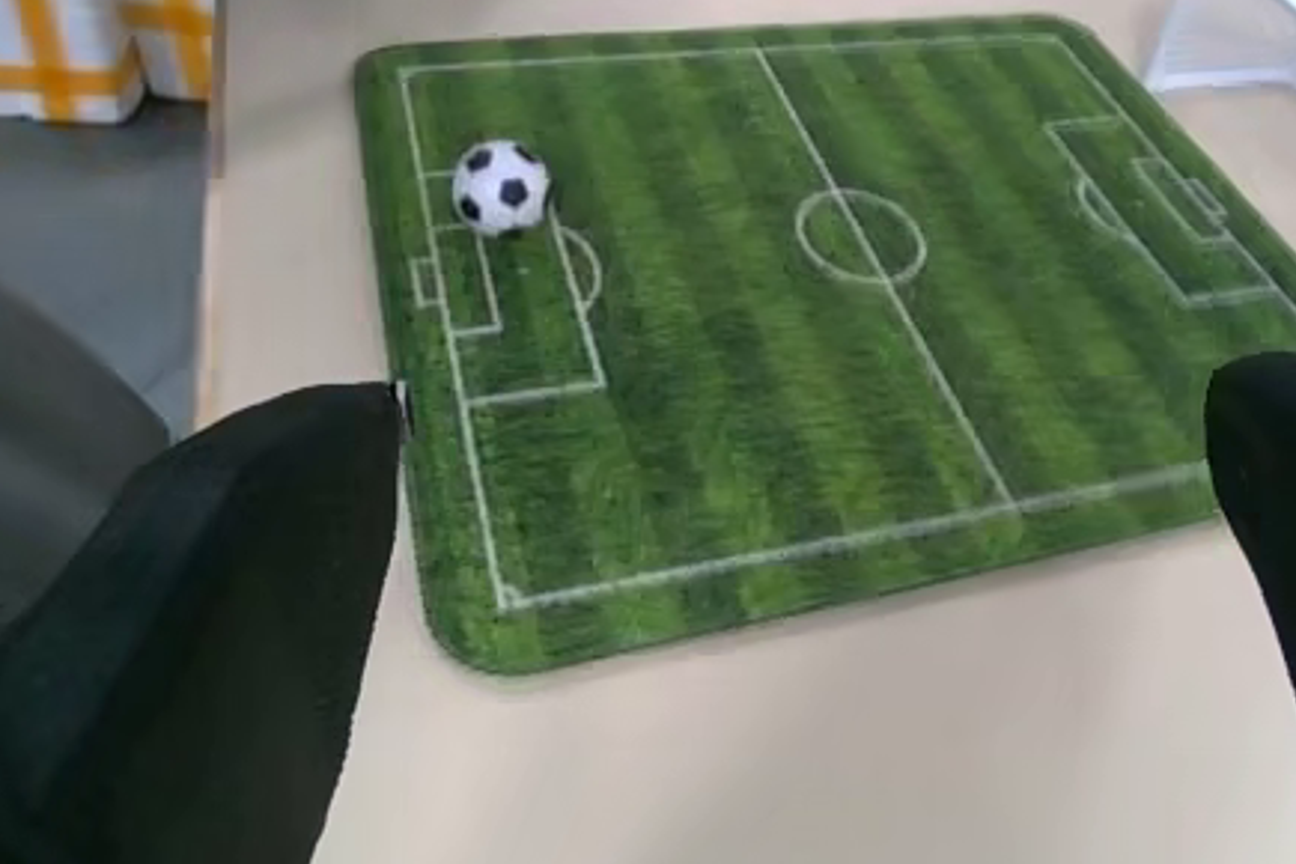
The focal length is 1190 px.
Operator: How is the ball positioned relative to the camera? Give its x, y, z in meters, where the axes are x right, y down, z forward.
Robot: -0.061, -0.030, 0.272
